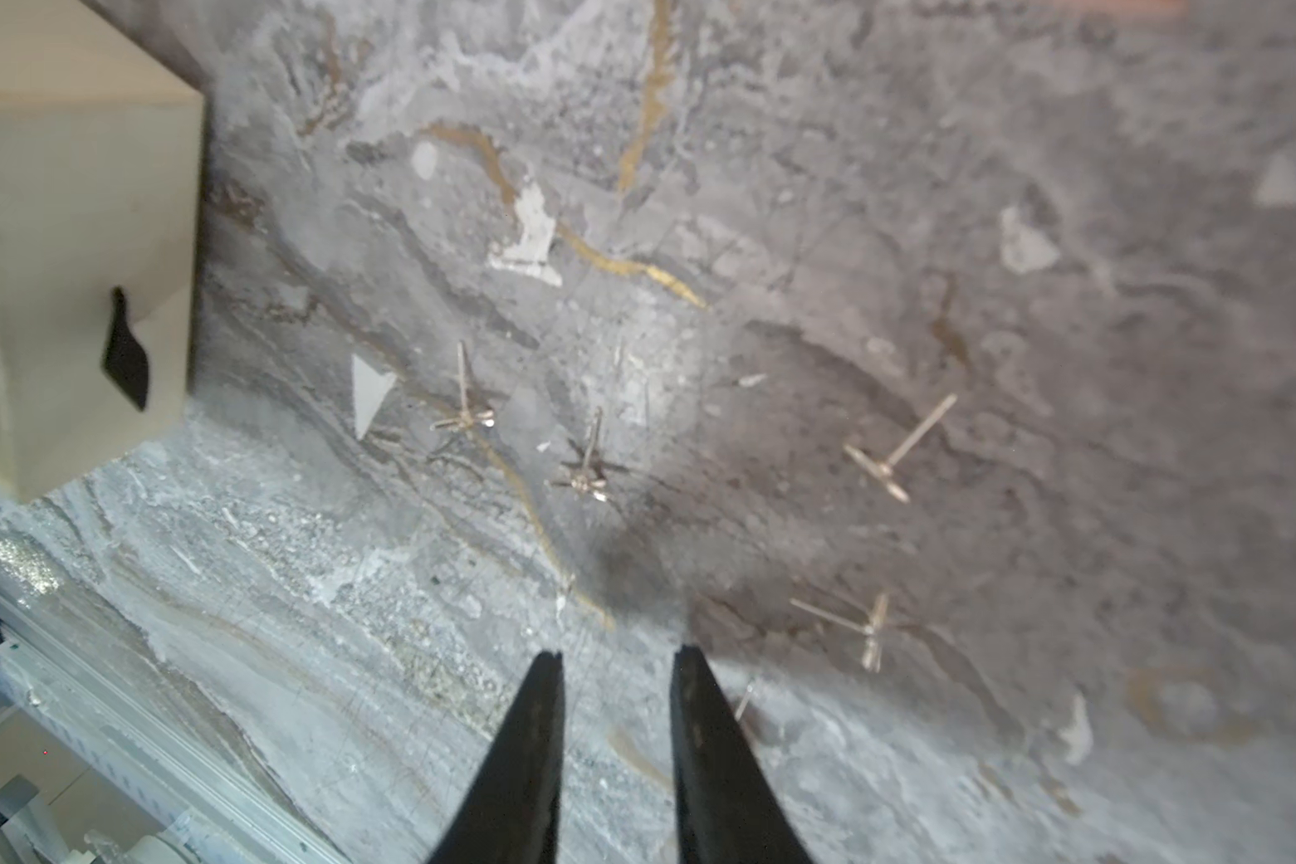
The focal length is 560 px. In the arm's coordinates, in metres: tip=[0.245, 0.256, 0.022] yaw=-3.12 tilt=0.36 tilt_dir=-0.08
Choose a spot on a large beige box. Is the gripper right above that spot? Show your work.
Large beige box: at (70, 122)
Where the gripper would land: (649, 628)
Gap right in the image ~ -0.076 m
Gap up in the image ~ 0.083 m
Image right, in the arm's axes = (cos(yaw), sin(yaw)) = (cos(-3.12), sin(-3.12)) = (-1.000, -0.022)
Image up, in the arm's axes = (-sin(yaw), cos(yaw)) = (0.022, -1.000)
Move = gap right * image right + gap up * image up = -0.076 * (-1.000, -0.022) + 0.083 * (0.022, -1.000) = (0.078, -0.081) m
Goal = tip + move = (0.245, 0.256) + (0.078, -0.081) = (0.323, 0.175) m
Length of the move = sqrt(0.078**2 + (-0.081)**2) = 0.112 m
Lined up (within 0.02 m)? 0.112 >= 0.02, so no
